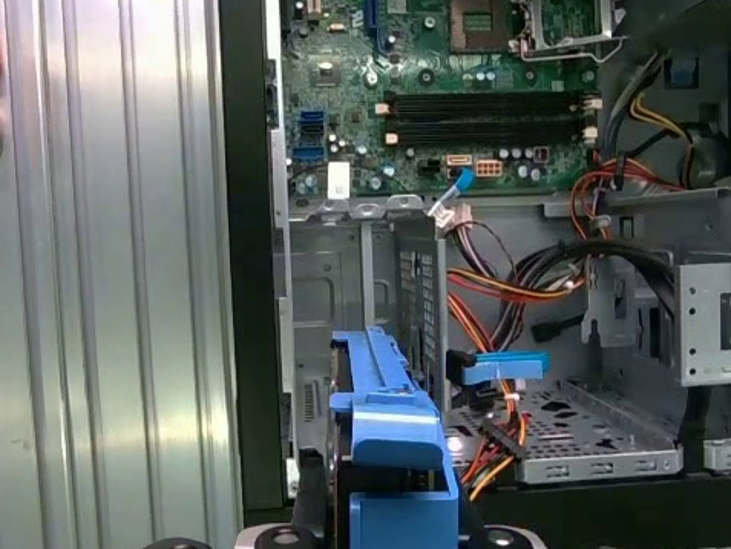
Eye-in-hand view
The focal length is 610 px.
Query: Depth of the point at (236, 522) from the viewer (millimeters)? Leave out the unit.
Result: 452
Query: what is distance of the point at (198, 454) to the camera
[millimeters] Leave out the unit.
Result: 445
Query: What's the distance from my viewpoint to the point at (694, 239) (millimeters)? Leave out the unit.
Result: 341
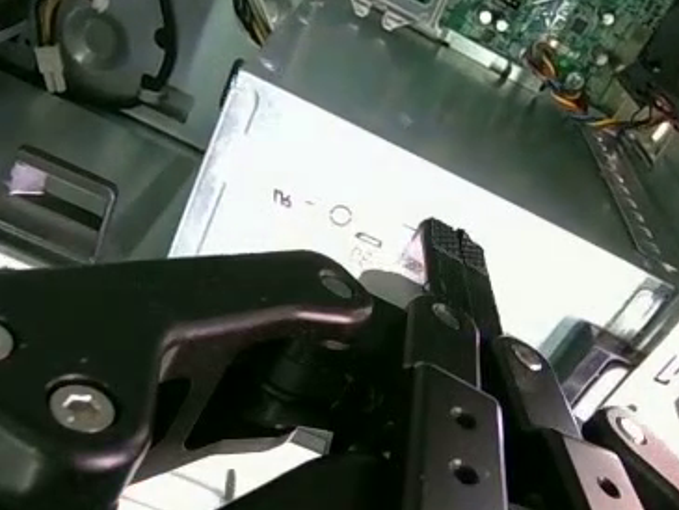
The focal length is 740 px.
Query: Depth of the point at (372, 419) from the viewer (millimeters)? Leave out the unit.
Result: 109
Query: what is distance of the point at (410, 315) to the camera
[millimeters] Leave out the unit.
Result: 120
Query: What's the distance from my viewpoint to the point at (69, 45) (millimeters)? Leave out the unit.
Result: 350
